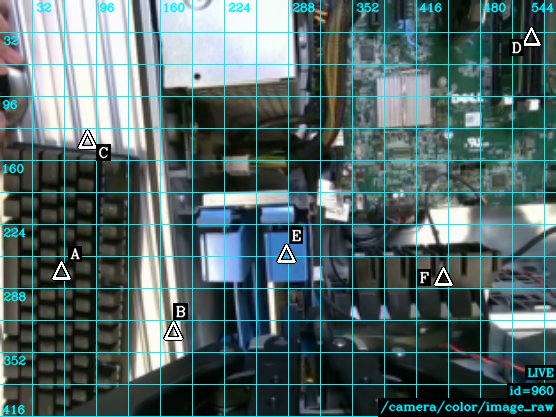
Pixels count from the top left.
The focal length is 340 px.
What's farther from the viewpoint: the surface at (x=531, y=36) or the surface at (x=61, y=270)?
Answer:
the surface at (x=61, y=270)
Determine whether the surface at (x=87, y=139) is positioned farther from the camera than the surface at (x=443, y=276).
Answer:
yes
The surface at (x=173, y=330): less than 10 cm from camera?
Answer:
no
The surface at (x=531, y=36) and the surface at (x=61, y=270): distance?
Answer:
approx. 45.4 cm
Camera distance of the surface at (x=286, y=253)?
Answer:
approx. 17.8 cm
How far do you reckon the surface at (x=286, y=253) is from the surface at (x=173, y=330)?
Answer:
approx. 6.9 cm
